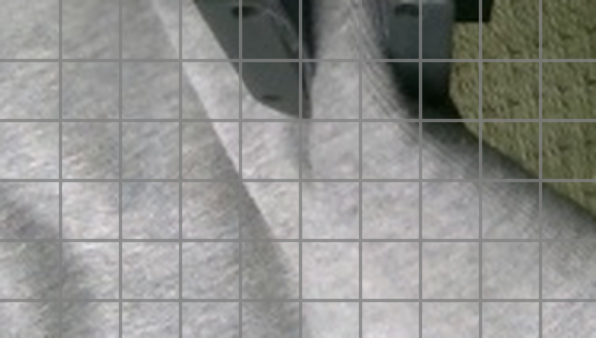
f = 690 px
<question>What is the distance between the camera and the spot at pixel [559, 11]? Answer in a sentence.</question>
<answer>The z-distance from the camera to the spot at pixel [559, 11] is 261 mm.</answer>
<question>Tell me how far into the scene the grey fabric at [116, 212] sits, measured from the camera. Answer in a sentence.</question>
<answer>The estimated depth of the grey fabric at [116, 212] from the camera is 146 mm.</answer>
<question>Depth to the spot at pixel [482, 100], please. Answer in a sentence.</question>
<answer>In this image, the depth of the spot at pixel [482, 100] is roughly 290 mm.</answer>
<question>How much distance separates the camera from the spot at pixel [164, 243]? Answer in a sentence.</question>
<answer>The distance between the lens and the spot at pixel [164, 243] is 141 mm.</answer>
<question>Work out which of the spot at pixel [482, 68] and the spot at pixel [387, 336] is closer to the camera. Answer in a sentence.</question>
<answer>In the comparison between the spot at pixel [482, 68] and the spot at pixel [387, 336], the closer to the camera is the spot at pixel [387, 336].</answer>
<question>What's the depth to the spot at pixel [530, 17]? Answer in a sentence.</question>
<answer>From the look of it, the spot at pixel [530, 17] is 264 mm from the camera.</answer>
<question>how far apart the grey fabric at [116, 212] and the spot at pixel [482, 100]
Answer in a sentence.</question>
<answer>The spot at pixel [482, 100] lies at a distance from the grey fabric at [116, 212] of about 188 mm.</answer>
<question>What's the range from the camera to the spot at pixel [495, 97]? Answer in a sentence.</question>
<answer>In camera coordinates, the spot at pixel [495, 97] has a depth of 289 mm.</answer>
